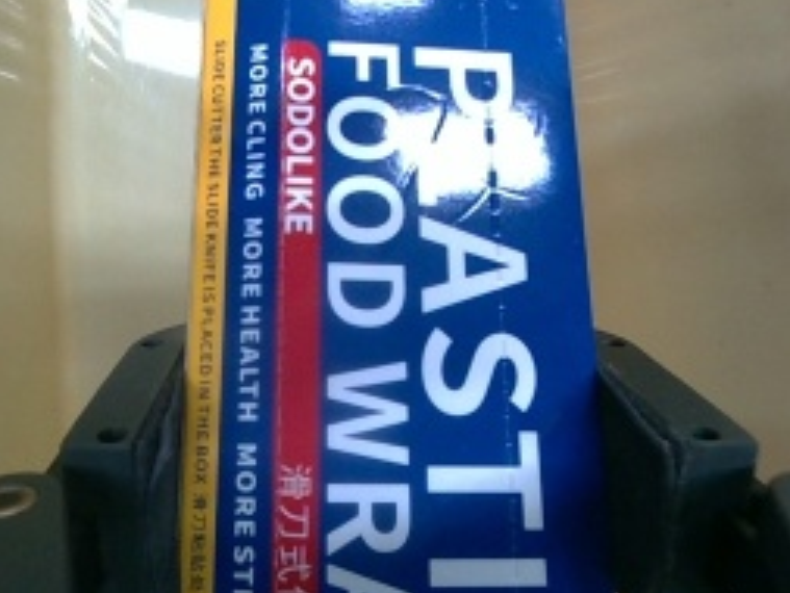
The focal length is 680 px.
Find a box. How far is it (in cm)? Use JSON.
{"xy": [395, 582], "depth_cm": 8.2}
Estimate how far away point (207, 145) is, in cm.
9.2
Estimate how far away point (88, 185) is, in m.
0.22
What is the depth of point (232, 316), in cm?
8.7
